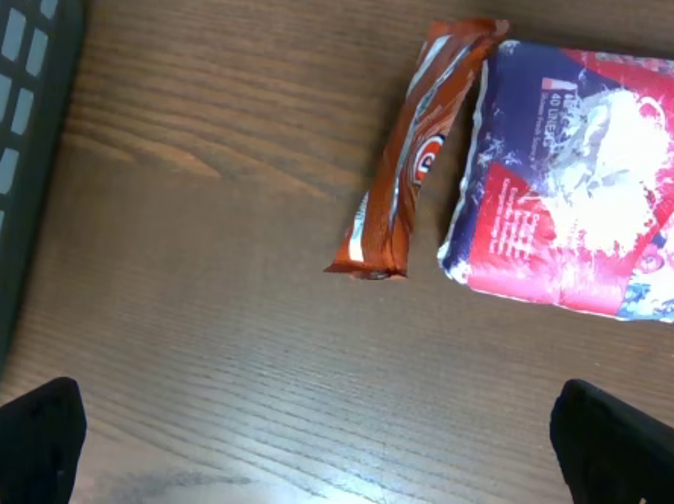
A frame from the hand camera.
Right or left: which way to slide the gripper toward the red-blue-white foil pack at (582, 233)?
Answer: right
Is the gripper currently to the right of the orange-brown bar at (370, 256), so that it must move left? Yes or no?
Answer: No
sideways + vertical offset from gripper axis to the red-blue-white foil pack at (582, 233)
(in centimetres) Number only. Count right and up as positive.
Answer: (13.1, -3.3)
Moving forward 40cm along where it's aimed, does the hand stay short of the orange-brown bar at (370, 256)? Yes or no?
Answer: No
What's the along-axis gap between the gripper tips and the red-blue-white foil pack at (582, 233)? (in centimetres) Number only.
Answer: 14.5
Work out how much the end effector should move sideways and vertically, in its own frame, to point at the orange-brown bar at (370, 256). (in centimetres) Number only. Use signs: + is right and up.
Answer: (3.0, -5.7)
